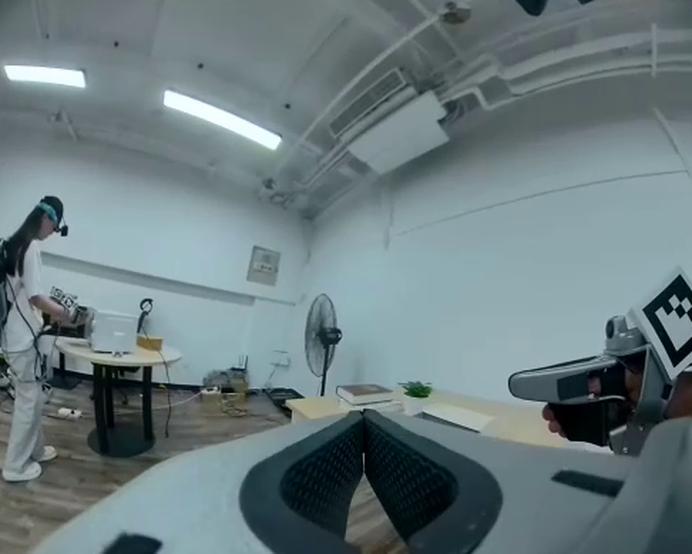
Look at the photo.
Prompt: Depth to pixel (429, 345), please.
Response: roughly 1.54 meters

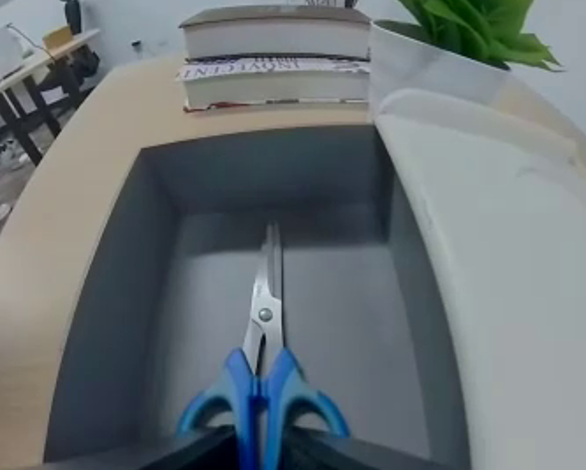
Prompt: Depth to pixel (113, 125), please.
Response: roughly 0.28 meters

